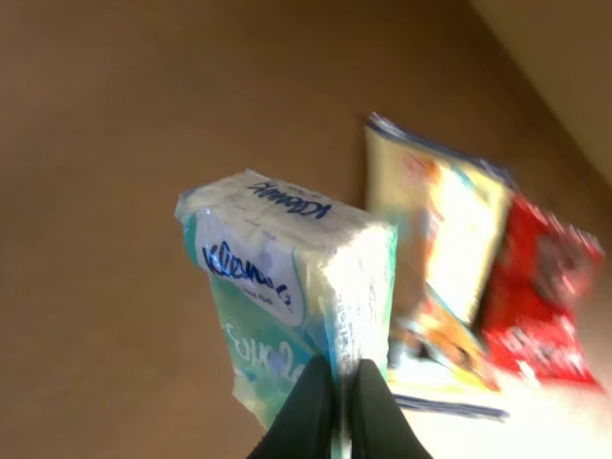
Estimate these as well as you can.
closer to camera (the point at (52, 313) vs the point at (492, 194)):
The point at (52, 313)
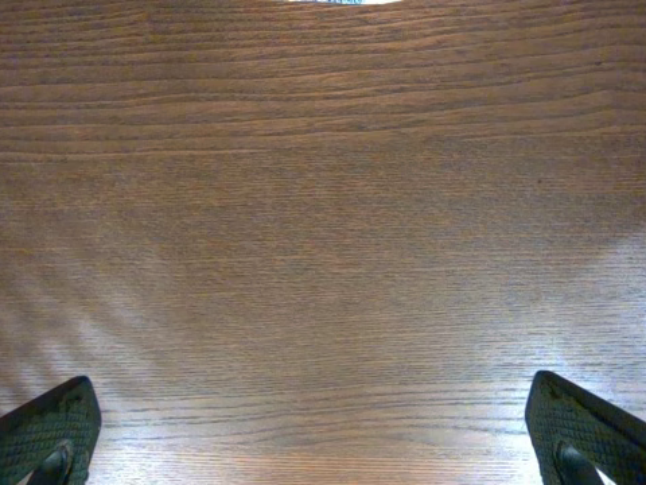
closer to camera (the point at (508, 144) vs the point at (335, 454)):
The point at (508, 144)
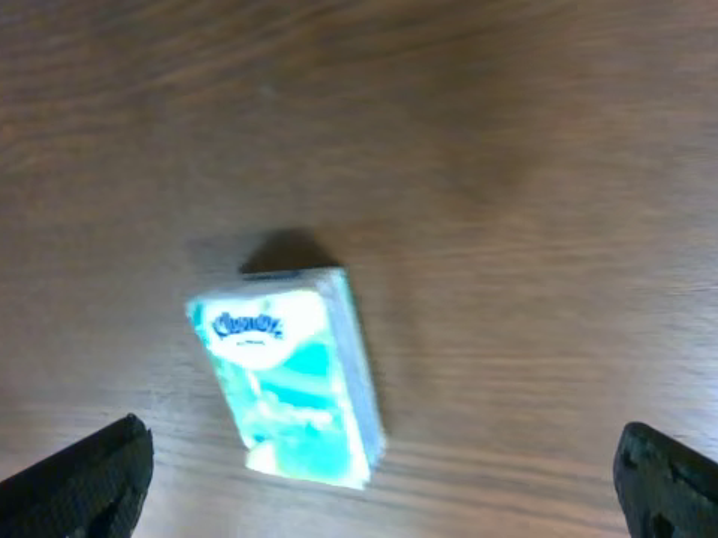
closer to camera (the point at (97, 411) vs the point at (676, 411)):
The point at (676, 411)
